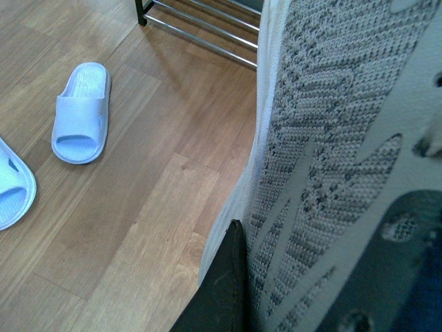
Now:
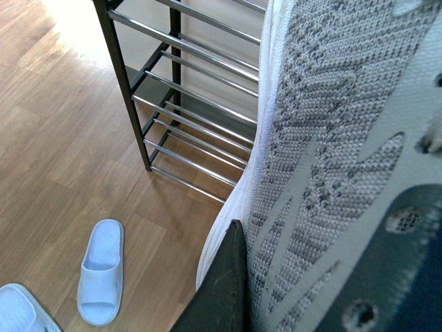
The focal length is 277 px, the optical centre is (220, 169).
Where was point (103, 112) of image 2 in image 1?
hidden
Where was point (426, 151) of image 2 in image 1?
on the gripper
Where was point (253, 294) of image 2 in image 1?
on the gripper
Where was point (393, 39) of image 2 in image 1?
moved
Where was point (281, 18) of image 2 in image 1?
moved
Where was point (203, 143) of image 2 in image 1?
hidden
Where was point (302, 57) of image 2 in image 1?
moved
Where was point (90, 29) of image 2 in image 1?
hidden
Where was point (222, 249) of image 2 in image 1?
on the gripper
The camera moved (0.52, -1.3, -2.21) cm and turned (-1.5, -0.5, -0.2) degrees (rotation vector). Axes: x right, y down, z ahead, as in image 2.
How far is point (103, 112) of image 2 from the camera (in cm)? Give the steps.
Same point in image 1: hidden, so can't triangulate
Depth by eye ≈ 78.2 cm
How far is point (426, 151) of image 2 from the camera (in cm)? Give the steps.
Same point in image 1: it moves with the camera, so can't triangulate
Depth by eye ≈ 5.1 cm
